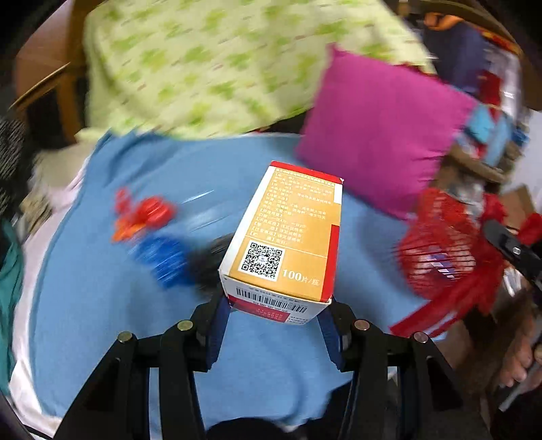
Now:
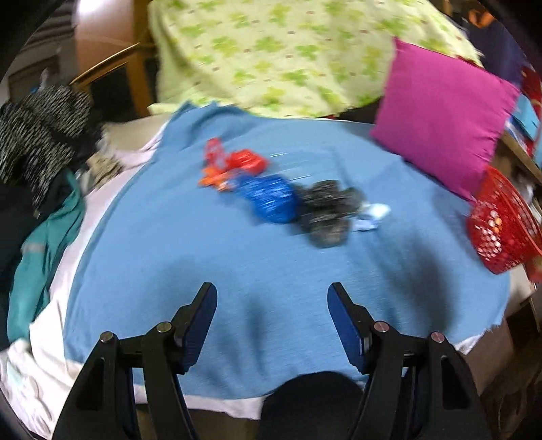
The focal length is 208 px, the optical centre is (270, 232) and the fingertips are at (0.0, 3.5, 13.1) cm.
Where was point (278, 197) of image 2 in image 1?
[172, 268]
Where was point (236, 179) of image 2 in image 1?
[143, 235]
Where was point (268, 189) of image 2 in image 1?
[163, 259]
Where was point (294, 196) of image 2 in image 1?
[191, 262]
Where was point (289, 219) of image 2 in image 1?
[189, 284]
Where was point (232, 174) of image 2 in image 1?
[140, 228]
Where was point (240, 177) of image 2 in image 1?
[146, 231]
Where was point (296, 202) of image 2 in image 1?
[191, 268]
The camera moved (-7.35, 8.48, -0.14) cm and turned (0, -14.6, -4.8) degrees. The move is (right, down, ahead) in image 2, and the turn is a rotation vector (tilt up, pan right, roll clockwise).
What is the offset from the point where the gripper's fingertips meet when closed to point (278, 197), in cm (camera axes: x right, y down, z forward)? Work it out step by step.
Match in image 1: (172, 268)
Lens distortion: small
Corrected for the turn = (172, 268) rotated by (0, 14.6, 4.8) degrees = (229, 260)
Shift in y = 260 − 197 = 63 px
Pixels from centre = 260 − 232 = 28 px
Depth = (focal length × move down − pixels from centre × move ahead) / shift = (208 × 8.48 − 28 × (-0.14)) / 63 = (1763.84 − (-3.92)) / 63 = 1767.76 / 63 = 28.1 cm
Right of the camera = (x − centre x) × depth / focal length = (278 − 270) × 28.1 / 208 = 1.1 cm
Down from the camera = (y − centre y) × depth / focal length = (197 − 232) × 28.1 / 208 = -4.7 cm
Offset = (right, down, depth) − fingertips = (1.1, -4.7, 28.1) − (0.0, 3.5, 13.1) = (1.1, -8.2, 15.0) cm
Is that point where the fingertips would close? no
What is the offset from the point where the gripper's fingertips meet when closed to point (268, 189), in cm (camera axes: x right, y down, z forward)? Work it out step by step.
Match in image 1: (163, 259)
Lens distortion: noticeable, but triangulation still works here
Corrected for the turn = (163, 259) rotated by (0, 14.6, 4.8) degrees = (222, 250)
Shift in y = 250 − 189 = 61 px
Pixels from centre = 250 − 232 = 18 px
Depth = (focal length × move down − pixels from centre × move ahead) / shift = (208 × 8.48 − 18 × (-0.14)) / 61 = (1763.84 − (-2.52)) / 61 = 1766.36 / 61 = 29.0 cm
Right of the camera = (x − centre x) × depth / focal length = (268 − 270) × 29.0 / 208 = -0.3 cm
Down from the camera = (y − centre y) × depth / focal length = (189 − 232) × 29.0 / 208 = -6.0 cm
Offset = (right, down, depth) − fingertips = (-0.3, -6.0, 29.0) − (0.0, 3.5, 13.1) = (-0.3, -9.5, 15.9) cm
Is that point where the fingertips would close? no
